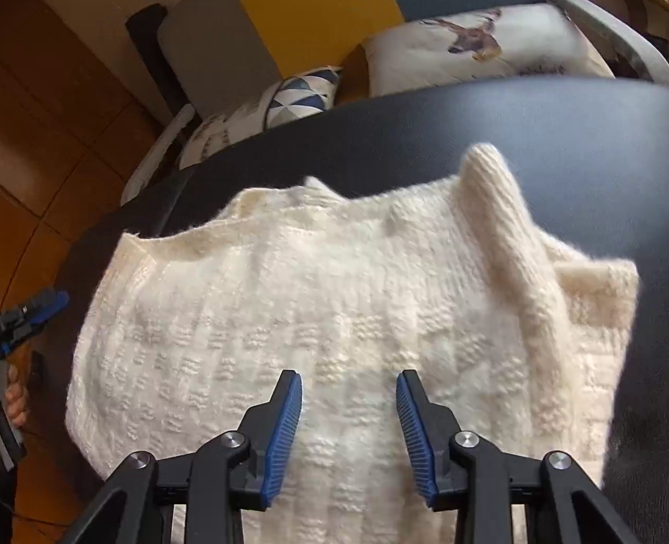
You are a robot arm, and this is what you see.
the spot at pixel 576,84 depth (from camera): 21.2 centimeters
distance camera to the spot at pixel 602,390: 9.1 centimeters
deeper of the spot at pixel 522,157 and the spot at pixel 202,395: the spot at pixel 522,157
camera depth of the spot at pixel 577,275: 11.8 centimeters
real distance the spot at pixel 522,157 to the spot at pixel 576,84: 14.8 centimeters
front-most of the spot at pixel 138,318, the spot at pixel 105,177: the spot at pixel 138,318
